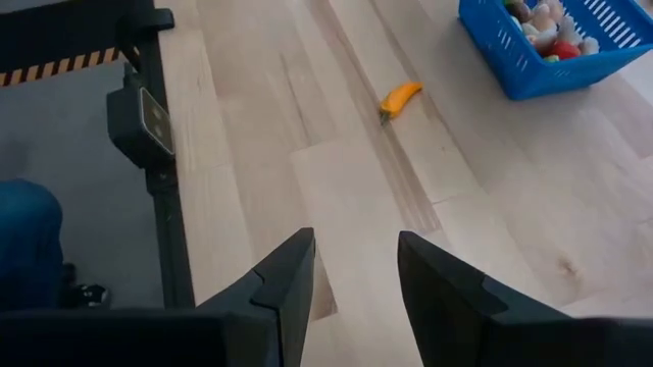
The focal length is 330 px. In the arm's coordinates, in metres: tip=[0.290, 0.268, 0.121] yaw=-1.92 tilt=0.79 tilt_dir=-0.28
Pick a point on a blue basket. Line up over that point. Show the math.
Blue basket: pixel (613, 20)
Where the gripper would land: (356, 292)
Gap right in the image ≈ 0.229 m
Gap up in the image ≈ 0.224 m
Image right, in the arm's axes = (cos(yaw), sin(yaw)) = (cos(-1.92), sin(-1.92)) = (-0.342, -0.940)
Image up, in the arm's axes = (-sin(yaw), cos(yaw)) = (0.940, -0.342)
Move = gap right * image right + gap up * image up = 0.229 * (-0.342, -0.940) + 0.224 * (0.940, -0.342) = (0.132, -0.292) m
Goal = tip + move = (0.290, 0.268) + (0.132, -0.292) = (0.422, -0.024) m
Distance to move = sqrt(0.132^2 + (-0.292)^2) = 0.320 m
Lined up before moving (within 0.02 m)? 0.320 >= 0.02, so no
